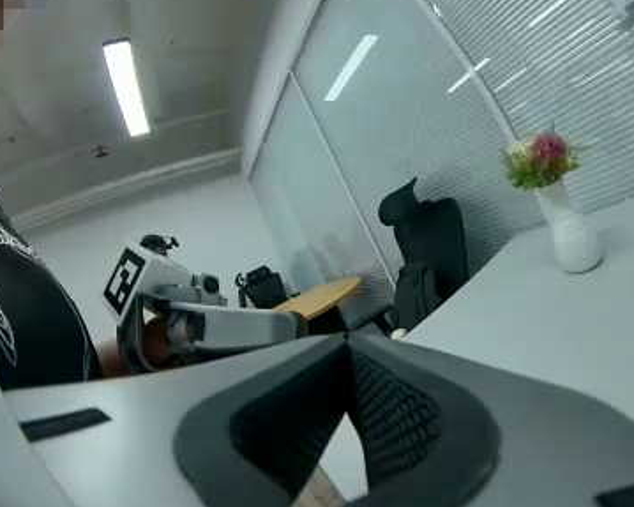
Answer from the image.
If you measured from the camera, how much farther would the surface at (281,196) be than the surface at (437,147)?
6.1 ft

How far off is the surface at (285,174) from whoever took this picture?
8.6 ft

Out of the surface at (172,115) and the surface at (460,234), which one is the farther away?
The surface at (172,115)

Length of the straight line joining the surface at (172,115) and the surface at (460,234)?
13.4 ft

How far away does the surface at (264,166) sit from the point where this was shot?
10.1 ft

